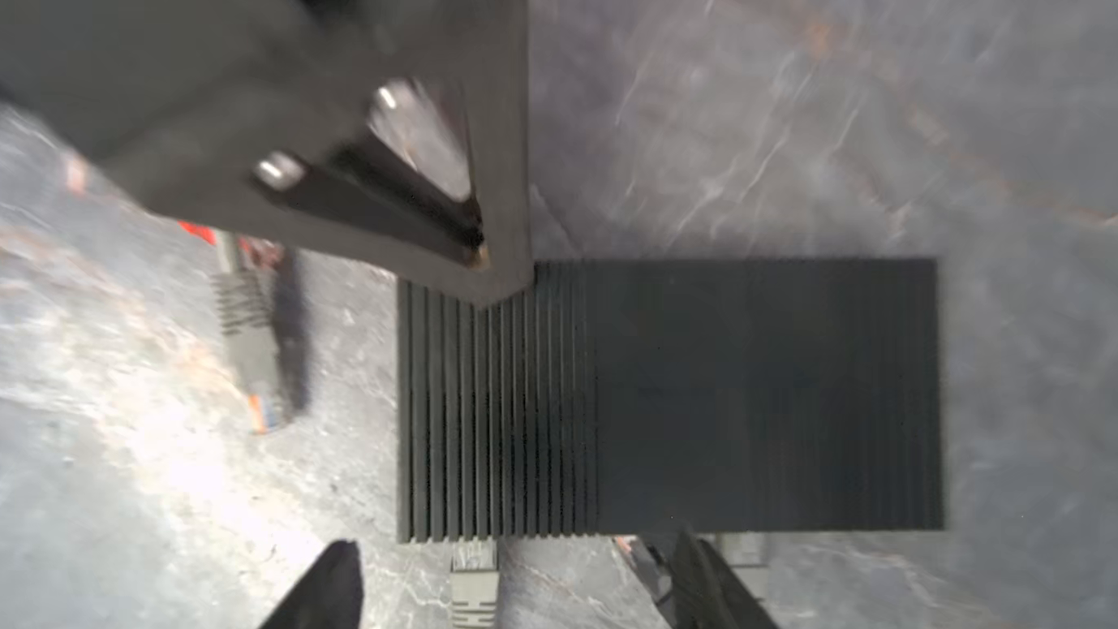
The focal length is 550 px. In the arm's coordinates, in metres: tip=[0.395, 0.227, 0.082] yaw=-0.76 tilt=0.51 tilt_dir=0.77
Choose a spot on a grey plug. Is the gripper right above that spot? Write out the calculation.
Grey plug: at (475, 583)
Spot straight below the gripper: (506, 486)
Gap right in the image ≈ -0.009 m
Gap up in the image ≈ -0.034 m
Image right, in the arm's axes = (cos(yaw), sin(yaw)) = (cos(-0.76), sin(-0.76)) = (0.725, -0.689)
Image up, in the arm's axes = (-sin(yaw), cos(yaw)) = (0.689, 0.725)
Move = gap right * image right + gap up * image up = -0.009 * (0.725, -0.689) + (-0.034) * (0.689, 0.725) = (-0.030, -0.018) m
New position = tip + move = (0.395, 0.227) + (-0.030, -0.018) = (0.365, 0.209) m
Distance to move = sqrt((-0.030)^2 + (-0.018)^2) = 0.035 m
Lined up (within 0.02 m)? 0.035 >= 0.02, so no
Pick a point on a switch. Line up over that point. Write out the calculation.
Switch: at (674, 397)
Spot straight below the gripper: (506, 486)
Gap right in the image ≈ 0.042 m
Gap up in the image ≈ 0.020 m
Image right, in the arm's axes = (cos(yaw), sin(yaw)) = (cos(-0.76), sin(-0.76)) = (0.725, -0.689)
Image up, in the arm's axes = (-sin(yaw), cos(yaw)) = (0.689, 0.725)
Move = gap right * image right + gap up * image up = 0.042 * (0.725, -0.689) + 0.020 * (0.689, 0.725) = (0.044, -0.014) m
New position = tip + move = (0.395, 0.227) + (0.044, -0.014) = (0.439, 0.213) m
Distance to move = sqrt(0.044^2 + (-0.014)^2) = 0.046 m
Lined up to begin with (within 0.02 m)? 0.046 >= 0.02, so no
